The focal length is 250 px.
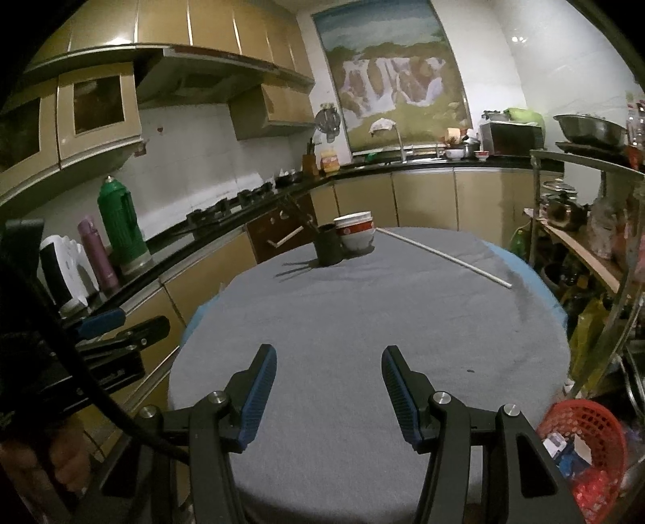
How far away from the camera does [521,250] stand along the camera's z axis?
1.24 meters

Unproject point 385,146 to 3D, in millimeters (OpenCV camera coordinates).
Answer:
(513, -1200, 1878)

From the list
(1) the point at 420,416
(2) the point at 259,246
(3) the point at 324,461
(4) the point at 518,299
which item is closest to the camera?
(1) the point at 420,416

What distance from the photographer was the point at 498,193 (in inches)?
48.87

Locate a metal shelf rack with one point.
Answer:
(583,250)

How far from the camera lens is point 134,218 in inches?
23.13

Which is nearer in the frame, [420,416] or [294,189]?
[420,416]

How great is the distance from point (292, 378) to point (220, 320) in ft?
0.96

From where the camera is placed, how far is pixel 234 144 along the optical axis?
1.51m

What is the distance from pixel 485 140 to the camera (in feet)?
4.39

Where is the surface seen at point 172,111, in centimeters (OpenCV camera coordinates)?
(-92.0, -103.0, 98.6)

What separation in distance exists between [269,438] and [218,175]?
160.1 cm

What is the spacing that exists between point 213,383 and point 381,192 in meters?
1.55

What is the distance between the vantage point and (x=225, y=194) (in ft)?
4.92

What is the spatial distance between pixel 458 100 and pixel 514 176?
89.9cm

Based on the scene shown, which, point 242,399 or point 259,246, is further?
point 259,246

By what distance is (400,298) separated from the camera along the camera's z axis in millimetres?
486

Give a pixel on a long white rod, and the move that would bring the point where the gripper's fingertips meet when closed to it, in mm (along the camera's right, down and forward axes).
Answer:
[444,256], offset (308, -109, 468)

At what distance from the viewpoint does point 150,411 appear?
6.2 cm
